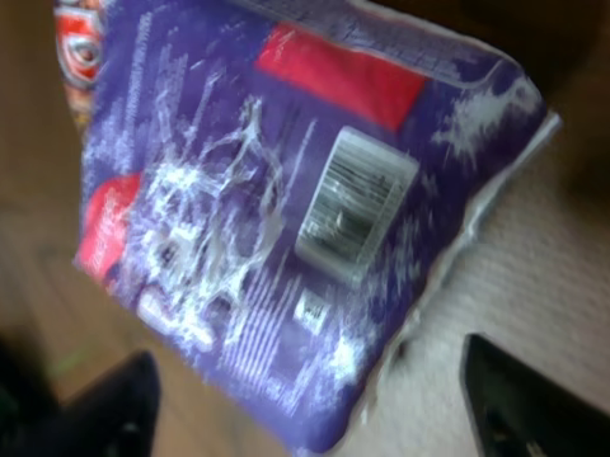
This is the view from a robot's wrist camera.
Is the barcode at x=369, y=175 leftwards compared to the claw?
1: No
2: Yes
1: No
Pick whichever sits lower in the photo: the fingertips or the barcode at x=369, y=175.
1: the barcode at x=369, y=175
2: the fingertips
2: the fingertips
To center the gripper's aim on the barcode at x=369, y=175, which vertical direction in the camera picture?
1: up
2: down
1: up
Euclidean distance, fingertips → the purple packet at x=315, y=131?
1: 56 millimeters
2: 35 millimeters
1: 56 millimeters
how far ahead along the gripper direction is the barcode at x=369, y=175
9 millimeters
